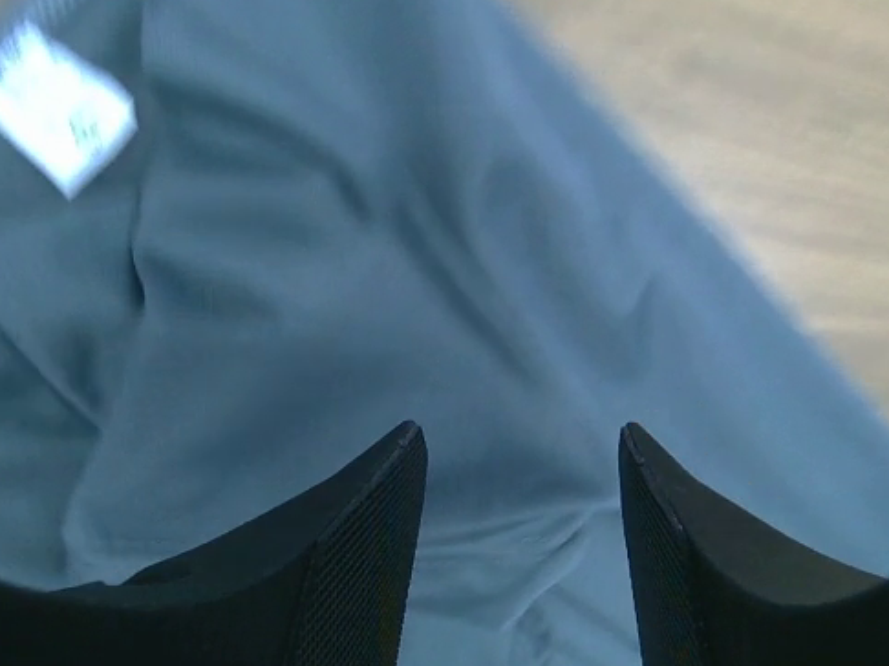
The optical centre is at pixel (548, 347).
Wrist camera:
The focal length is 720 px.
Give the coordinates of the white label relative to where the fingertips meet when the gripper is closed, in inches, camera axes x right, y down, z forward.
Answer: (-4.4, -3.0, 1.0)
